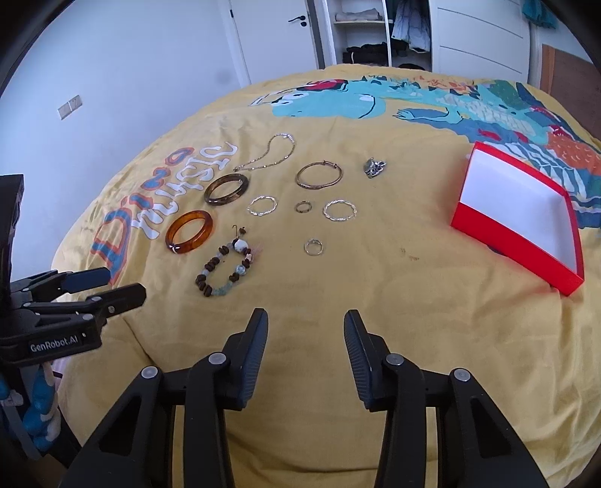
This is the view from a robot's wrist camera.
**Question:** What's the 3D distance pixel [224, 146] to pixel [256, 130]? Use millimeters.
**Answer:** 88

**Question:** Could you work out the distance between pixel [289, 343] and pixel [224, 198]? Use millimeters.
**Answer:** 237

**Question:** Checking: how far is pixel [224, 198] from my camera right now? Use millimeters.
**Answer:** 325

